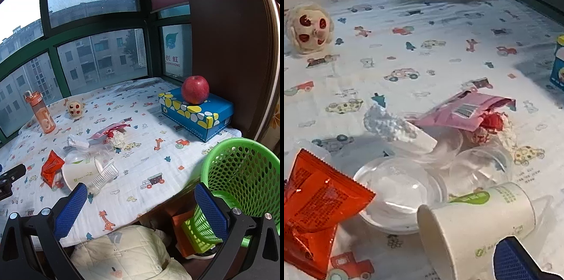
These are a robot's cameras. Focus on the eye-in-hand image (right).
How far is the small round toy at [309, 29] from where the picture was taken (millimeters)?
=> Its depth is about 474 mm.
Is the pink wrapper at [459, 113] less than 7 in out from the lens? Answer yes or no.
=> No.
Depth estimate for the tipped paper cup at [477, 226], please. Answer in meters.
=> 0.234 m.
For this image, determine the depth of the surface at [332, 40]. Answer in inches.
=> 21.9 in.
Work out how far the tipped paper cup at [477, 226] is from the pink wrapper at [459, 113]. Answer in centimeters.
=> They're about 15.6 cm apart.
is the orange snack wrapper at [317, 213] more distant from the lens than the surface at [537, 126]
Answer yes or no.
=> No.
